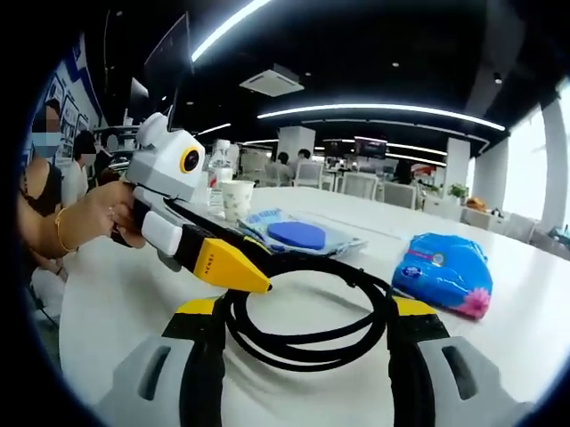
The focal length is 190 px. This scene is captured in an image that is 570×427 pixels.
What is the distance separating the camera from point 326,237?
319 mm

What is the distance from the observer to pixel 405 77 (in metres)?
2.315

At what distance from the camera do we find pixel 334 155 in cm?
384.0

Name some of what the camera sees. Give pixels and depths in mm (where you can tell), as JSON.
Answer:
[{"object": "paper cup", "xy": [235, 197], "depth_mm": 365}, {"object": "cable", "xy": [307, 342]}, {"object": "water bottle", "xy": [218, 179]}, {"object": "blue disc", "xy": [298, 236], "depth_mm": 311}, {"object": "blue tissue pack", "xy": [445, 272], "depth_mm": 166}]

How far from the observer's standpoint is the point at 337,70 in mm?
2671

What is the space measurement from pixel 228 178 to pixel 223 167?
0.029 meters

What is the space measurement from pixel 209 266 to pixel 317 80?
4174 mm

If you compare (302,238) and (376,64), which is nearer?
(302,238)

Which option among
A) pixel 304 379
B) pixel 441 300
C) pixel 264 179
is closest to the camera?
pixel 304 379

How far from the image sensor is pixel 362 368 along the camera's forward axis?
0.101 m

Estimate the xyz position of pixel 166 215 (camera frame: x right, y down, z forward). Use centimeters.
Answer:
(-9.1, -0.1, 10.4)

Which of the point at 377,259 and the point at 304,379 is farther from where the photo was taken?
the point at 377,259

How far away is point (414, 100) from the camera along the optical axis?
3.035 meters

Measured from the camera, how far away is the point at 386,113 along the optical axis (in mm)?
4201

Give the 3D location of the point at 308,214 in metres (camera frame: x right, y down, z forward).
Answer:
(0.020, -0.006, 0.533)

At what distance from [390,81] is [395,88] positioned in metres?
0.280

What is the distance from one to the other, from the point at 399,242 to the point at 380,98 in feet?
14.349

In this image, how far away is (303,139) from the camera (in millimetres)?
5524
